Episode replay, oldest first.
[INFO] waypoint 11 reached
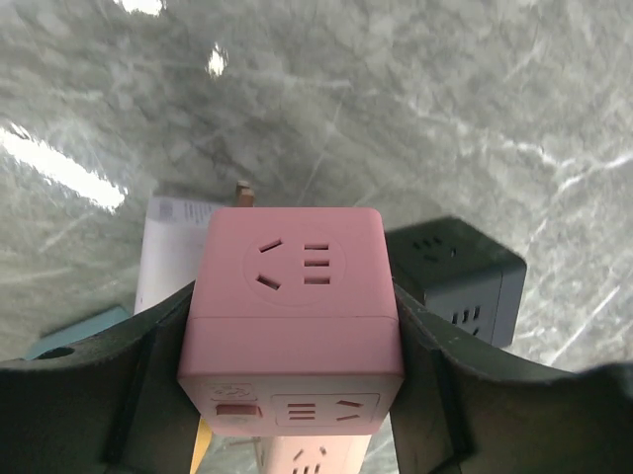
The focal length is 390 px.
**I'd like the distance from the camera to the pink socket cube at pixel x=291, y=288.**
Approximately 109 millimeters.

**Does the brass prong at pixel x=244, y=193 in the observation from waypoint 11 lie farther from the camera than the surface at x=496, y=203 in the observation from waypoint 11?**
no

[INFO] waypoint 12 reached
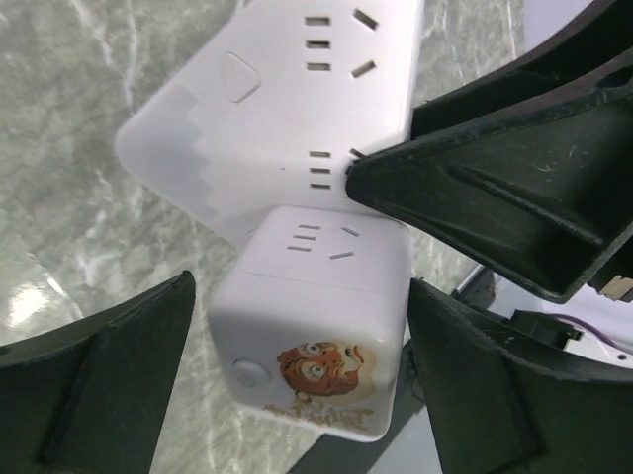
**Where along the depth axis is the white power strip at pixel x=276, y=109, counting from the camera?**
Looks like 126 millimeters.

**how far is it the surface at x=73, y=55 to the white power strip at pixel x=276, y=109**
The distance is about 152 millimeters.

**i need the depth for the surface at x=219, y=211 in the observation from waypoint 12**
It's roughly 152 millimeters from the lens.

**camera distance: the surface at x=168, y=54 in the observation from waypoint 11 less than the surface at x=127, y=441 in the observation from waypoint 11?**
no

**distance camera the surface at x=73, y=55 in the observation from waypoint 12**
Looks like 205 millimeters.

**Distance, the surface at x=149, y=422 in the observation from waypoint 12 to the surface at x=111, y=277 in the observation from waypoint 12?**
They're about 155 millimeters apart.

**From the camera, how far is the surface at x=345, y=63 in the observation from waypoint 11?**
Looks like 176 millimeters.

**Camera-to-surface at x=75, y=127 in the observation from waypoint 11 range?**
The camera is 154 millimeters from the surface at x=75, y=127 in the observation from waypoint 11.

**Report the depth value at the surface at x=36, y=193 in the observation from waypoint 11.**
I'd say 160 millimeters.

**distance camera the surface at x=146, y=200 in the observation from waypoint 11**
Looks like 175 millimeters.

